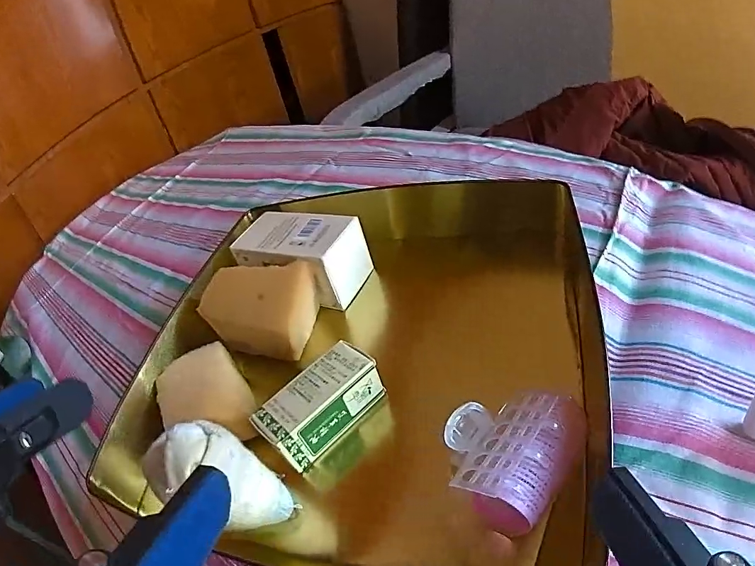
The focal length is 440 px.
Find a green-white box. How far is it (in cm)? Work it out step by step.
Pixel: (321, 405)
Endpoints: (275, 447), (372, 358)
Apparent size = sqrt((372 - 275)^2 + (447 - 358)^2) = 132 px
Actual size: about 7.0 cm
Depth = focal length * actual size / apparent size = 440 * 7.0 / 132 = 23.3 cm
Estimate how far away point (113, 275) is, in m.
0.458
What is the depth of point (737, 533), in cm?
16.2
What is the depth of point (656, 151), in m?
0.426
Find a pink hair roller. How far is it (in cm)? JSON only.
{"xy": [519, 462], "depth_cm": 17.7}
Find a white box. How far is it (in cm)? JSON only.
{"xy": [307, 246], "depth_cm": 29.6}
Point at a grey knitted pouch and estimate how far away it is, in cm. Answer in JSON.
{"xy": [254, 493], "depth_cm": 18.7}
